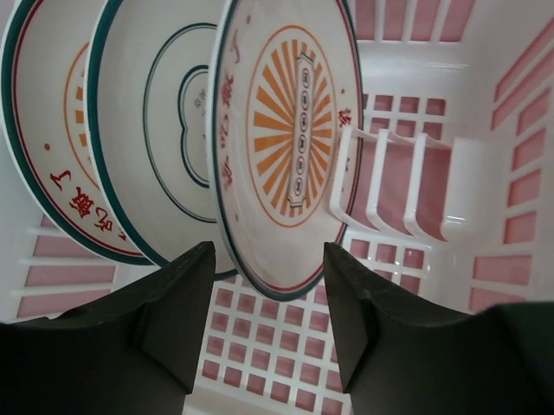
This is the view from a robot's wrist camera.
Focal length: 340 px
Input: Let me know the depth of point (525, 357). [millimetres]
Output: 31 millimetres.
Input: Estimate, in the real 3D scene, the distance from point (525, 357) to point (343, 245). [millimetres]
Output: 231 millimetres.
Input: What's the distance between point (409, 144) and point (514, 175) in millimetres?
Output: 84 millimetres.
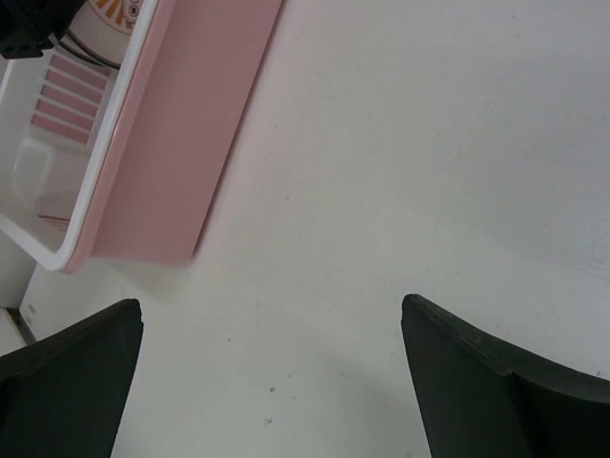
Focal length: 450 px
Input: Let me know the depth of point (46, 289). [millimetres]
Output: 682 millimetres.
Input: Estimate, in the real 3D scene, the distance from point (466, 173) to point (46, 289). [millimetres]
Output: 645 millimetres.
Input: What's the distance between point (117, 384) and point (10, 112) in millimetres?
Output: 559 millimetres.
